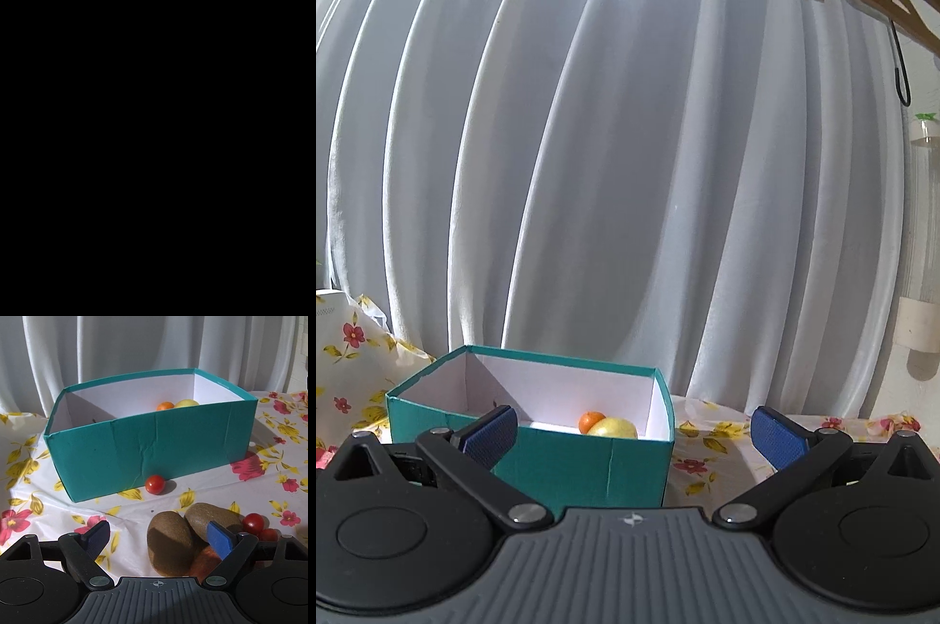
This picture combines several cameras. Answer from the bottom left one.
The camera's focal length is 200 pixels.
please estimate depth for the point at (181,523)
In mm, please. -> 188 millimeters
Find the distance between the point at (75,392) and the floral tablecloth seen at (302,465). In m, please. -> 0.459 meters
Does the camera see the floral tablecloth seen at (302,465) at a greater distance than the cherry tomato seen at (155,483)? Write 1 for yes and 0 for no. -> 1
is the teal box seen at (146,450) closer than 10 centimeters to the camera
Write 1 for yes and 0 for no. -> 0
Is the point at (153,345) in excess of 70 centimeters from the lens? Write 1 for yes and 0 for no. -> 0
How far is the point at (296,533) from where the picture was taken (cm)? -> 19.7 centimeters
